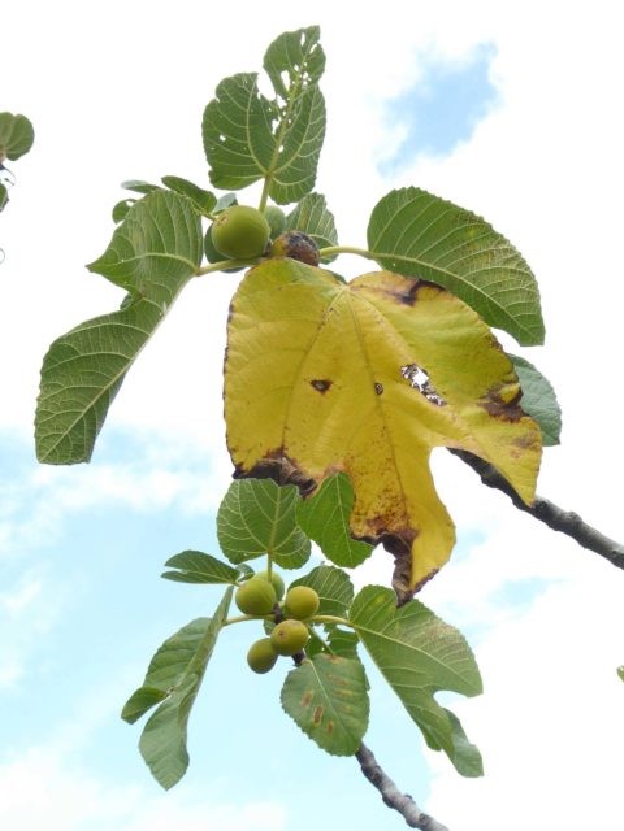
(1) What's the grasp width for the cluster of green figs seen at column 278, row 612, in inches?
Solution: ~3.3 in
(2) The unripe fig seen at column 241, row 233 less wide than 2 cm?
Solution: no
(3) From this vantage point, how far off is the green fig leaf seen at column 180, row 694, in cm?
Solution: ~115.7 cm
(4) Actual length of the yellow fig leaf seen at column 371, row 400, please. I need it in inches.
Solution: ~8.4 in
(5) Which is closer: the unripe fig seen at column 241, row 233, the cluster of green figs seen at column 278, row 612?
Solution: the unripe fig
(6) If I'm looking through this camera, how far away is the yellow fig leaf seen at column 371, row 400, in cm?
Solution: ~81.7 cm
